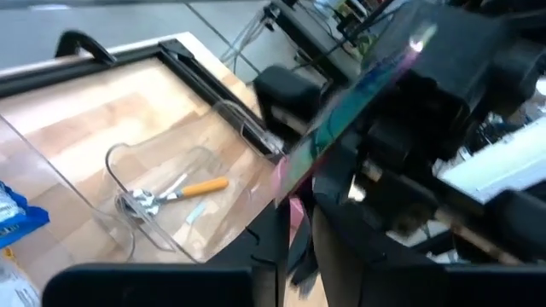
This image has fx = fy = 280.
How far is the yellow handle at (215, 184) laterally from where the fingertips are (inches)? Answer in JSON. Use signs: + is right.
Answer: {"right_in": -4.5}
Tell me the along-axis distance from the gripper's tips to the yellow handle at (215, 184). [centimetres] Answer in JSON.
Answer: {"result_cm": 32.8}
